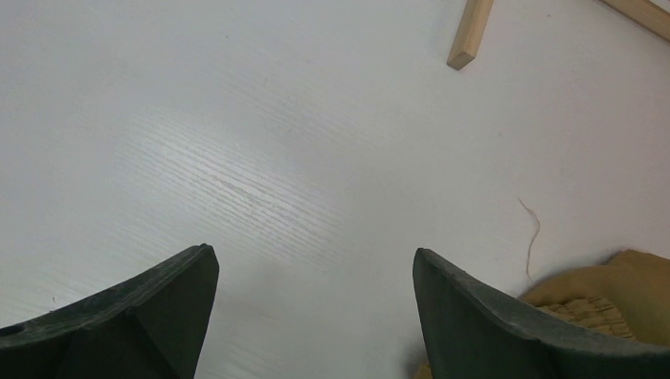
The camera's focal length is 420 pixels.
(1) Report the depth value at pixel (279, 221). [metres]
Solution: 0.283 m
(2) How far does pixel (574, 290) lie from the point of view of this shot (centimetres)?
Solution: 32.3 cm
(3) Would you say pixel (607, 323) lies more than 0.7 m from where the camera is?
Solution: no
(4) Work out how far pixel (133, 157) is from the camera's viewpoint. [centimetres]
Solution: 26.3 cm
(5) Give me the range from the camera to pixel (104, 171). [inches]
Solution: 10.1 in
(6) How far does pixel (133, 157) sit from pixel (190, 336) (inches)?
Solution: 7.0 in
